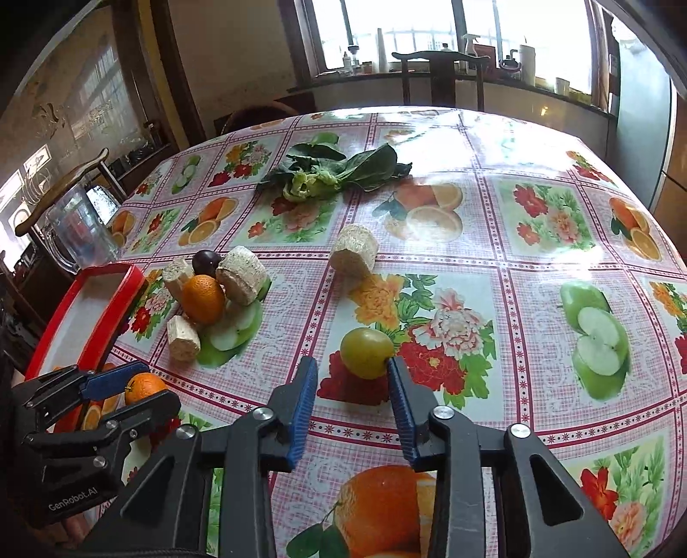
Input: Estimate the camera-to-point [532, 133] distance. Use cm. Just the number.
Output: 26.0
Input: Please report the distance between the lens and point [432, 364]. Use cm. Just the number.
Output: 13.1
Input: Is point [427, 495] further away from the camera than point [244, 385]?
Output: no
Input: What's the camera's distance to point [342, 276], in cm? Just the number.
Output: 18.3
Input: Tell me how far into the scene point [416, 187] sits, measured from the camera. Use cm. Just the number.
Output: 23.2
